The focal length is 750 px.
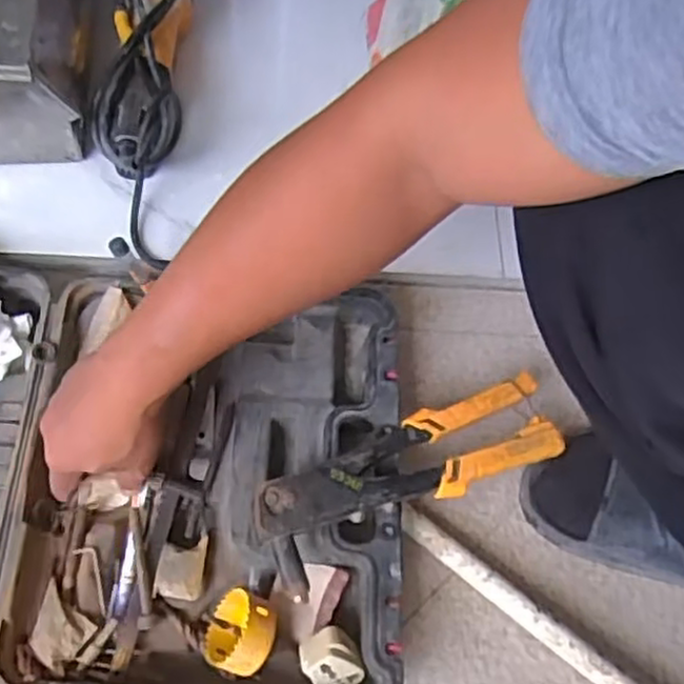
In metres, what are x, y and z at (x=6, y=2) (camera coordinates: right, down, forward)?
(-0.308, -0.311, 0.646)

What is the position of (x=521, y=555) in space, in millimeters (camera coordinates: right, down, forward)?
(143, 173, 636)

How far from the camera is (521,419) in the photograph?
0.668 m

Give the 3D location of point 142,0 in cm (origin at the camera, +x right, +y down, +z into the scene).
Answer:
(-20.8, -35.5, 74.6)

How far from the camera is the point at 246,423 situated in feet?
2.010

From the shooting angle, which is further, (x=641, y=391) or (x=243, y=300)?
(x=243, y=300)

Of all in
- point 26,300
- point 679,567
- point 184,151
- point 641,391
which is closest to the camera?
point 641,391

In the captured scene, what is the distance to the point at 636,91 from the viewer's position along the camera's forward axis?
251 millimetres

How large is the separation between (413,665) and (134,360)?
327 mm

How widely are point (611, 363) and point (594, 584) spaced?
32.9 centimetres

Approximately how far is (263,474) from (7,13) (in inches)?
18.48

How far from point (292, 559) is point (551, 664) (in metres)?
0.229

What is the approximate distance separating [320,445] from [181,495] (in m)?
0.117

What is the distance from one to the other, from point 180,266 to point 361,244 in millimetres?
122

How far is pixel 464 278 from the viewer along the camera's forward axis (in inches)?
28.75

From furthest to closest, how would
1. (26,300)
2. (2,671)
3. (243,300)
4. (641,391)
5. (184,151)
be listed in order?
(184,151) > (26,300) > (2,671) > (243,300) > (641,391)

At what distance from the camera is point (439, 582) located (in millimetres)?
616

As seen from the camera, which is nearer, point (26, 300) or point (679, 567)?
point (679, 567)

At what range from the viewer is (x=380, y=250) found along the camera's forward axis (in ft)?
1.271

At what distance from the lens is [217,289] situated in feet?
1.345

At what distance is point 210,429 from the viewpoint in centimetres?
63.8

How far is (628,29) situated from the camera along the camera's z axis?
0.247 m

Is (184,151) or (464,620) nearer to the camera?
(464,620)
